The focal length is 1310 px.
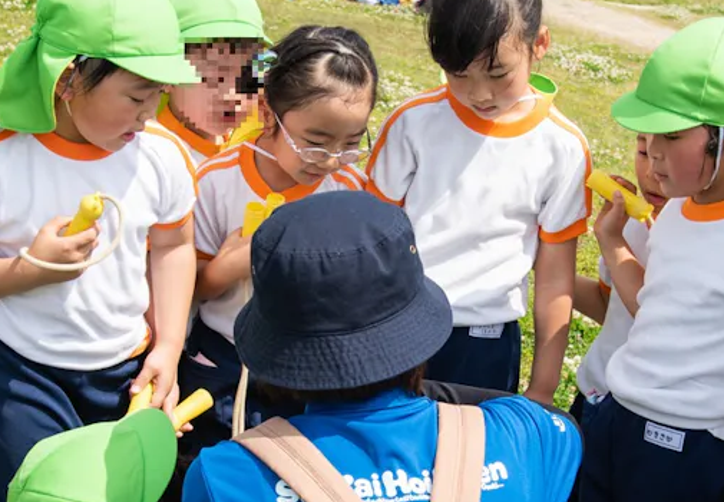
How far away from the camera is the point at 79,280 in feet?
13.1

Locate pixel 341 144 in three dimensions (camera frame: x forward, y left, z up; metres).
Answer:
(4.42, 0.07, 0.35)

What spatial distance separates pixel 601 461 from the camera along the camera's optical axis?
4.00 m

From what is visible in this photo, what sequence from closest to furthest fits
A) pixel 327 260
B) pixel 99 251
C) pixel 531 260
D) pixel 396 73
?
pixel 327 260
pixel 99 251
pixel 531 260
pixel 396 73

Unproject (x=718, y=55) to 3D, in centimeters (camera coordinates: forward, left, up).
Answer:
(362, -97, 53)

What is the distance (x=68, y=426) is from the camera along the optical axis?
13.4 feet

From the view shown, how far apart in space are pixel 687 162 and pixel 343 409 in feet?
4.83

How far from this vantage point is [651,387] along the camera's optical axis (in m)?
3.85

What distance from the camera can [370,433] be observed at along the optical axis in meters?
2.73

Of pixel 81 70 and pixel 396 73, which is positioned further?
pixel 396 73

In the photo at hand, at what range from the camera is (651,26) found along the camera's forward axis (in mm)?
30200

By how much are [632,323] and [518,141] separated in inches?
28.1

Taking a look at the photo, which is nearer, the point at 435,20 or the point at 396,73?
the point at 435,20

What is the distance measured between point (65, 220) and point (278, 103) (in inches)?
34.4

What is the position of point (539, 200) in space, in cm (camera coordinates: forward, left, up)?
(441, -59, 17)

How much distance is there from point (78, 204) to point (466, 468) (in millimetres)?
1716

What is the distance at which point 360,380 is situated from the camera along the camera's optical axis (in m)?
2.71

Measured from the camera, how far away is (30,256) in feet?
12.3

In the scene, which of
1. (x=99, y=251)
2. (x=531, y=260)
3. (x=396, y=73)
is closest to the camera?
(x=99, y=251)

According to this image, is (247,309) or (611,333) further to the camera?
(611,333)

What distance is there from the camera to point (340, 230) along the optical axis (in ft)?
8.94

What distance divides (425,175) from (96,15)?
1.23m

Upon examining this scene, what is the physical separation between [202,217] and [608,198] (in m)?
1.39
